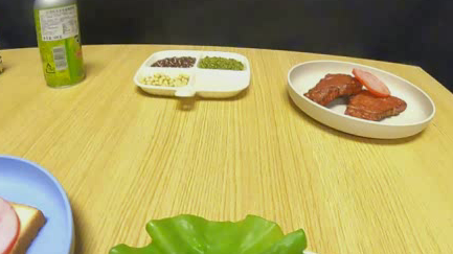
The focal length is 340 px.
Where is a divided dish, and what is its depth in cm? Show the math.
Position in the image: (193, 72)
Edge pixels: (135, 73), (251, 73)
Apparent size = 251 - 135 = 116 px
Physical size ≈ 17.0 cm
Distance from the camera = focal length * physical size / apparent size = 340 * 17.0 / 116 = 49.8 cm
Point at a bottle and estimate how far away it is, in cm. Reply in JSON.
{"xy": [58, 28], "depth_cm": 40.9}
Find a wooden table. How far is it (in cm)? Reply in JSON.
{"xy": [200, 166], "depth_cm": 31.9}
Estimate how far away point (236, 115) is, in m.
0.41
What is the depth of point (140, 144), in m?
0.35
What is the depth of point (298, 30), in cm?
67.5
